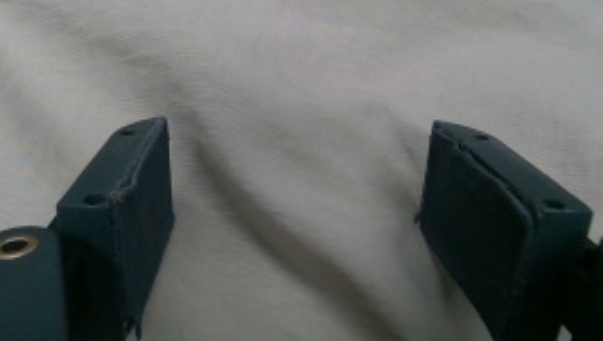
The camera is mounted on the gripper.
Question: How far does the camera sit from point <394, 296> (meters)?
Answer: 0.114 meters

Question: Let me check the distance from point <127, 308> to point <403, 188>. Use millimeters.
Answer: 79 millimeters

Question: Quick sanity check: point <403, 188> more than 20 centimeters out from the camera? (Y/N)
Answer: N

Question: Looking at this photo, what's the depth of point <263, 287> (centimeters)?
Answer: 12.1 centimeters

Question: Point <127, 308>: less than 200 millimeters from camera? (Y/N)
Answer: Y

